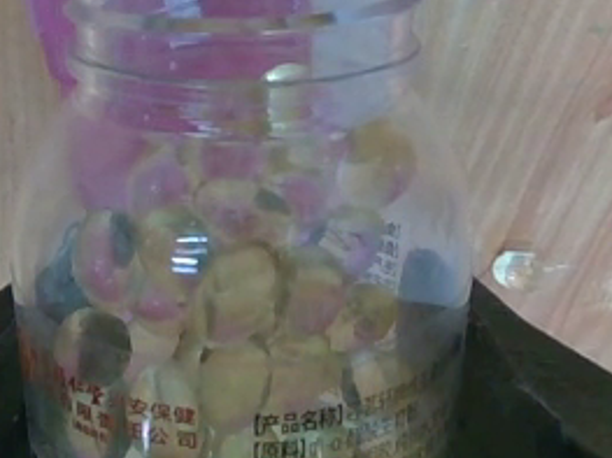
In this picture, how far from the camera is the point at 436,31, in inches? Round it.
7 in, roughly.
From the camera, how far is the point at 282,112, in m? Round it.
Somewhere near 0.08 m.
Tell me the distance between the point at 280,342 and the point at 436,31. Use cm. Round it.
About 10 cm, straight-line.
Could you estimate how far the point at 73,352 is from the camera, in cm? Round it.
Approximately 9 cm.
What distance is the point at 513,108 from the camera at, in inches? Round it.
I'd estimate 7 in.
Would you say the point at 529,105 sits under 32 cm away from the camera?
Yes.
